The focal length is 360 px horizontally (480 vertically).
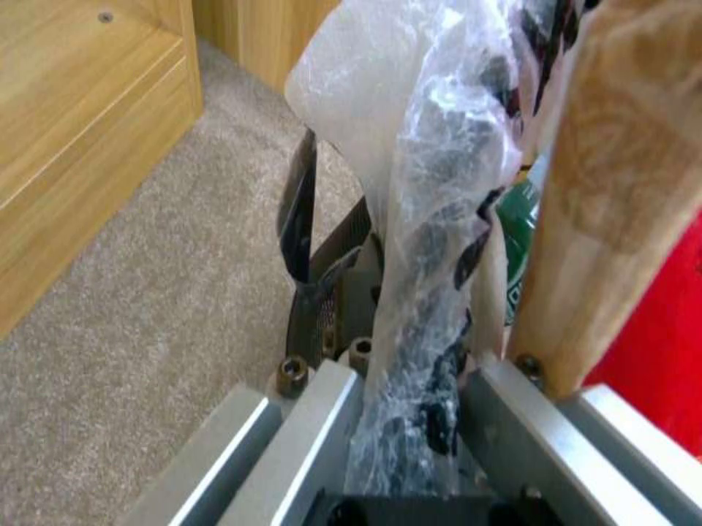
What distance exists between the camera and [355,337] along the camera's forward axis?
11.9 centimetres

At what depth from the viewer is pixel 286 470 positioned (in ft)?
0.23

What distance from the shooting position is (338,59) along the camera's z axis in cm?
12.3

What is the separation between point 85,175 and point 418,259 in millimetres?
384

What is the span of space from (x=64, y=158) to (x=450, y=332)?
1.239 ft

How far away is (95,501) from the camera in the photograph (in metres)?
0.30

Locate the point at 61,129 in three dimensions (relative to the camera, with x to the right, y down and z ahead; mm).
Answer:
(-266, -94, 327)

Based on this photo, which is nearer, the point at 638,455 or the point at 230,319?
the point at 638,455

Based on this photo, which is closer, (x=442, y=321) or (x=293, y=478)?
(x=293, y=478)

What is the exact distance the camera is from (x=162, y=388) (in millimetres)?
346

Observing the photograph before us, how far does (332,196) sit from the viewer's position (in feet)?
1.66

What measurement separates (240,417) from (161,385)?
12.54 inches

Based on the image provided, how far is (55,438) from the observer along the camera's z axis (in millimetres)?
309

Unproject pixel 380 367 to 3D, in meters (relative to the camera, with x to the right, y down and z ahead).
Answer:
(0.008, 0.020, 0.093)

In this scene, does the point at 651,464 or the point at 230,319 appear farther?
the point at 230,319

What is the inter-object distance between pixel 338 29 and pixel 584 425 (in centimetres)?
11.4

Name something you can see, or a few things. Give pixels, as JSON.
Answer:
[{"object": "green-labelled bottle", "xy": [518, 227]}, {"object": "wooden stick", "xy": [607, 183]}, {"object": "plastic bag", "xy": [424, 220]}]

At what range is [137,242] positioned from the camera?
1.298 feet
